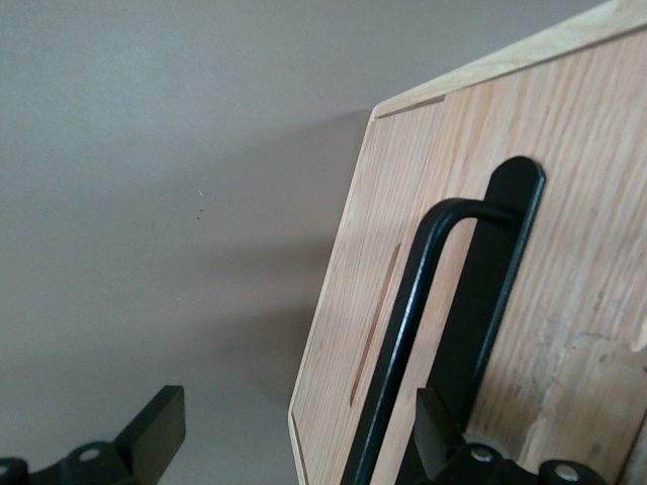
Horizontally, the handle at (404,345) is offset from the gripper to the right.
